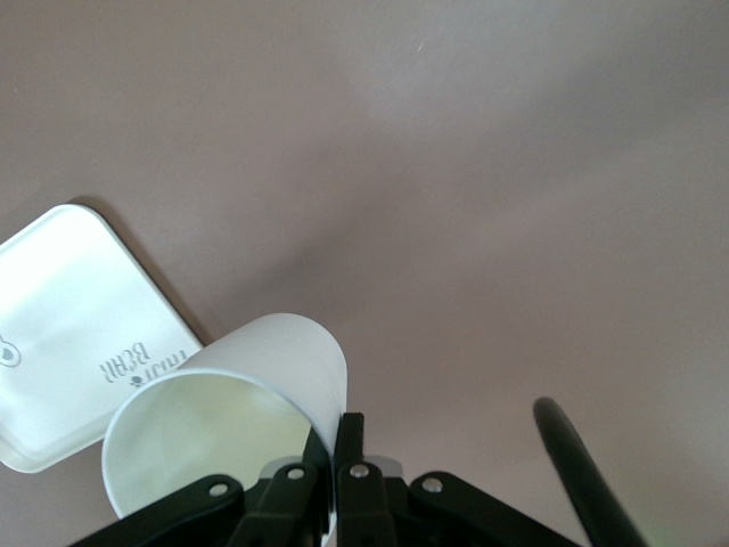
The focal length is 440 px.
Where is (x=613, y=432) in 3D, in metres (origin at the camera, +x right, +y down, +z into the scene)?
(0.258, 0.164, 0.457)

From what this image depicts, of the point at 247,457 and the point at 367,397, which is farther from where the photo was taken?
the point at 367,397

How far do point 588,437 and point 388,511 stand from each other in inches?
17.57

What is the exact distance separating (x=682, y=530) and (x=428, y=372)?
0.357 m

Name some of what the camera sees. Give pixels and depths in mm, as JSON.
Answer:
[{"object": "tray", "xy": [68, 320], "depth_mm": 451}]

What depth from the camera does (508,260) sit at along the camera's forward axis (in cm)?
39.9

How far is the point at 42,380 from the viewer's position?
1.574 feet

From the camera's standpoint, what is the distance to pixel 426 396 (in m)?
0.457

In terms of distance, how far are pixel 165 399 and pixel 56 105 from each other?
0.353 m

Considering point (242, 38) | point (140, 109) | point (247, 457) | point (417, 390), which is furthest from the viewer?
point (417, 390)

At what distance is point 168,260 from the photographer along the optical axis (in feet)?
1.384

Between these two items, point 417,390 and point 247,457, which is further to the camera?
point 417,390

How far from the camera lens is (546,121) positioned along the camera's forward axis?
1.170ft

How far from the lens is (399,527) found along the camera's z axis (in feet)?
0.348

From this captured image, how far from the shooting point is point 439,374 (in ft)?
1.464

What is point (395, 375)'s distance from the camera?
1.477 feet

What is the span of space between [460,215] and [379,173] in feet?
0.263

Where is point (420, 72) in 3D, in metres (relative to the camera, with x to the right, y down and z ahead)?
(0.043, -0.162, 0.350)
